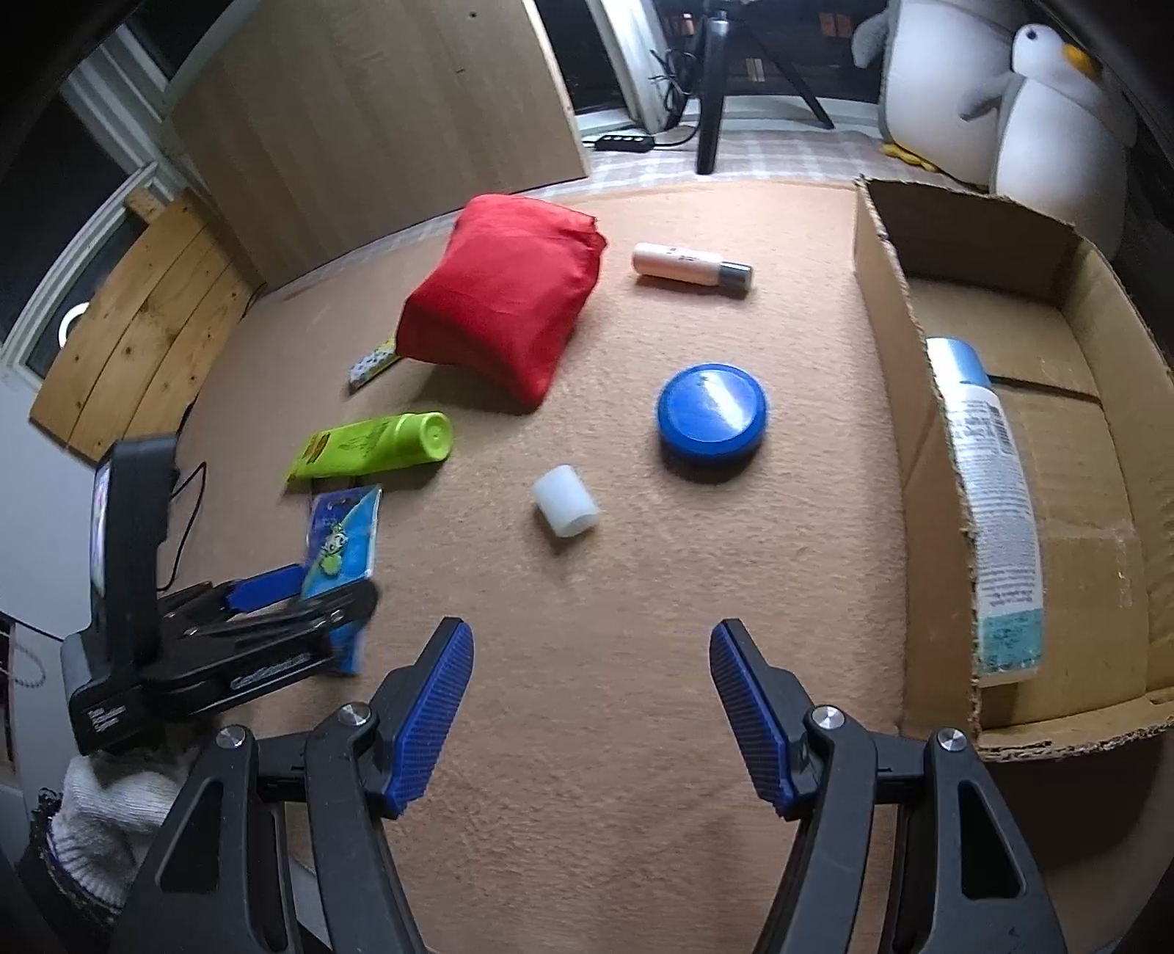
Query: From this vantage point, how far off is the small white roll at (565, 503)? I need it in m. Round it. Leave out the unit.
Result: 0.19
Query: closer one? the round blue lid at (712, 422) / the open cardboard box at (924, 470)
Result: open cardboard box
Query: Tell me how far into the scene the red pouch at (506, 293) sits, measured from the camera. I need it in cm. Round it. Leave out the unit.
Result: 22
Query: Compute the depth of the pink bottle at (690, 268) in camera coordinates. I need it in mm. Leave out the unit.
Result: 228
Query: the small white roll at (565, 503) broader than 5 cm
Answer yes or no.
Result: no
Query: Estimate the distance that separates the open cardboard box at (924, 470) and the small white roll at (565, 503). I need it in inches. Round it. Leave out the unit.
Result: 6
